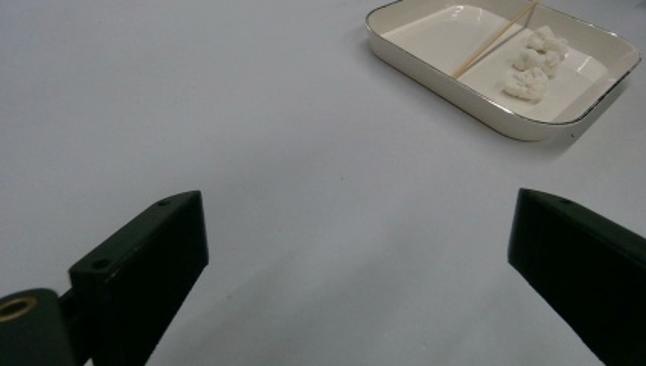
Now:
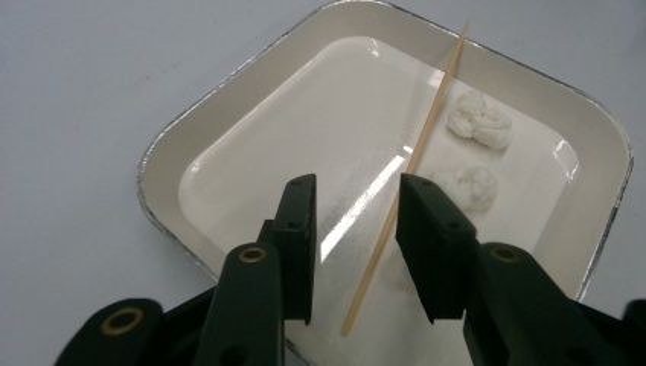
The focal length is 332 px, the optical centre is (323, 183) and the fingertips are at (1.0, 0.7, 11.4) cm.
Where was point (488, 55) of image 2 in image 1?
[550, 13]
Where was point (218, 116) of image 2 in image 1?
[399, 15]
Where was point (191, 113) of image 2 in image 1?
[392, 6]
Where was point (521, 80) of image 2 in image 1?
[569, 25]
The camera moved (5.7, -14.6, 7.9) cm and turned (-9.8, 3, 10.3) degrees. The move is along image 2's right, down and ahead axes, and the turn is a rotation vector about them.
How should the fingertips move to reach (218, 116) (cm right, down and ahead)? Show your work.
In image 1: (399, 15)
Lens distortion: small
Without the rotation = (399, 15) rotated by (9.8, -3, -10.3) degrees = (349, -73)
Shift in y = -73 - 116 = -189 px
Pixels from centre = -73 - 183 = -256 px
Depth = (focal length * move down - pixels from centre * move ahead) / shift = (332 * (-14.6) - (-256) * 7.9) / (-189) = (-4847.2 - (-2022.4)) / (-189) = -2824.8 / (-189) = 14.9 cm
Right of the camera = (x - centre x) * depth / focal length = (218 - 323) * 14.9 / 332 = -4.7 cm
Down from the camera = (y - centre y) * depth / focal length = (116 - 183) * 14.9 / 332 = -3.0 cm
From the fingertips = (right, down, depth) - fingertips = (-4.7, -3.0, 14.9) - (1.0, 0.7, 11.4) = (-5.7, -3.7, 3.5) cm
Between the fingers? no
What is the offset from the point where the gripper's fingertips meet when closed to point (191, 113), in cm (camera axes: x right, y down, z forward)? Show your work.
In image 1: (392, 6)
Lens distortion: small
Without the rotation = (392, 6) rotated by (9.8, -3, -10.3) degrees = (339, -83)
Shift in y = -83 - 113 = -196 px
Pixels from centre = -83 - 183 = -266 px
Depth = (focal length * move down - pixels from centre * move ahead) / shift = (332 * (-14.6) - (-266) * 7.9) / (-196) = (-4847.2 - (-2101.4)) / (-196) = -2745.8 / (-196) = 14.0 cm
Right of the camera = (x - centre x) * depth / focal length = (191 - 323) * 14.0 / 332 = -5.6 cm
Down from the camera = (y - centre y) * depth / focal length = (113 - 183) * 14.0 / 332 = -3.0 cm
From the fingertips = (right, down, depth) - fingertips = (-5.6, -3.0, 14.0) - (1.0, 0.7, 11.4) = (-6.6, -3.7, 2.6) cm
Between the fingers? no
